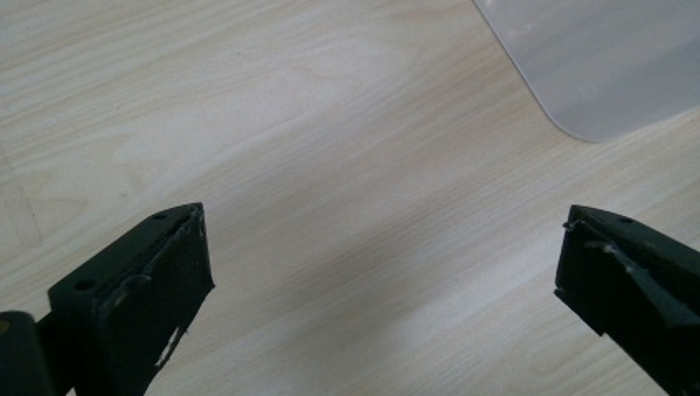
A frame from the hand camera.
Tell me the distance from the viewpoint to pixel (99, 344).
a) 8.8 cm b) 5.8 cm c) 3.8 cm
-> b)
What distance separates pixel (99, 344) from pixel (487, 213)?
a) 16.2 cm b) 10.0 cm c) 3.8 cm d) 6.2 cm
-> a)
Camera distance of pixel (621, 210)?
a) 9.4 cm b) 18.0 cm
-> b)
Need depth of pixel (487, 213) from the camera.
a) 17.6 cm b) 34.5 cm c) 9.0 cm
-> a)
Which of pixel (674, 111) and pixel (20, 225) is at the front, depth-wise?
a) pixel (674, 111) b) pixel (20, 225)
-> b)
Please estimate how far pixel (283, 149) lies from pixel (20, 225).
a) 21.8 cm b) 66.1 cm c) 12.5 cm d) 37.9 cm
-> c)
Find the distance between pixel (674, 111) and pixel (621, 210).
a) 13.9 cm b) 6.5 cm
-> b)
